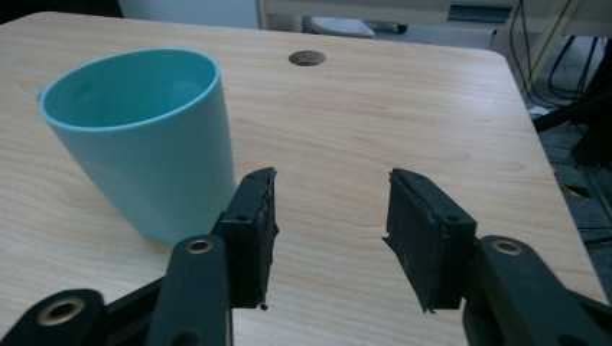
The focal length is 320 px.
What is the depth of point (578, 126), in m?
1.19
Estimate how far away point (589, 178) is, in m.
1.02
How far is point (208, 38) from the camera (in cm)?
46.7
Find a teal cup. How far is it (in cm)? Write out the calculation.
Position in the image: (133, 108)
Edges: (123, 54), (154, 239)
Size in pixels = √((154 - 123)² + (239 - 54)²) = 188 px
Physical size ≈ 11.4 cm
Depth = focal length × physical size / size in pixels = 320 × 11.4 / 188 = 19.4 cm
